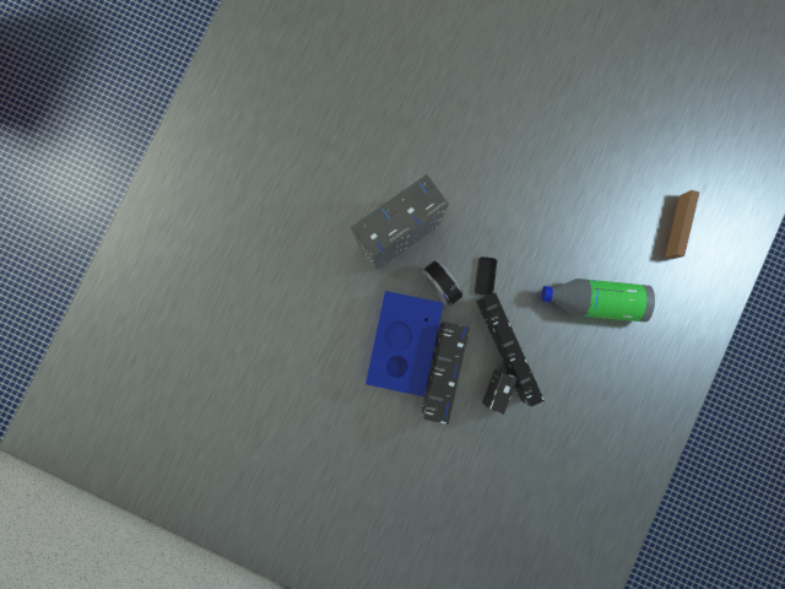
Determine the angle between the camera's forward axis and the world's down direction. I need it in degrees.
3°
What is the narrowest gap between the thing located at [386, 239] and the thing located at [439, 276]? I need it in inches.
2.0 inches
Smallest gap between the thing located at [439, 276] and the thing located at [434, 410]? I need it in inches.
1.3 inches
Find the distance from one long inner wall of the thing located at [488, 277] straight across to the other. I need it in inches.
1.2 inches
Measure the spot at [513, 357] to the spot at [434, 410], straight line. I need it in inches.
6.6 inches
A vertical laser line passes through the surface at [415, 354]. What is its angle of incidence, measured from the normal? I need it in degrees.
0°
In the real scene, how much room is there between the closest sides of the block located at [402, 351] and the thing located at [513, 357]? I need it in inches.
2.7 inches
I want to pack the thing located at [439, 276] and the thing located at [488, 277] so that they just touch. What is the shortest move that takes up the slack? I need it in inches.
1.3 inches
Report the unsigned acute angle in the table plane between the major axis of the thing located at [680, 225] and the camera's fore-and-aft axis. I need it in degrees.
13°
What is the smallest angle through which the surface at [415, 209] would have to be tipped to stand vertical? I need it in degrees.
90°
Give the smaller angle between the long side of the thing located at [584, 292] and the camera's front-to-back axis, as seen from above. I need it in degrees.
86°
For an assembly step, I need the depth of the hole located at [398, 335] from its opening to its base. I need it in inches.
0.2 inches
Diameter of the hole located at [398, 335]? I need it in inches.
2.0 inches
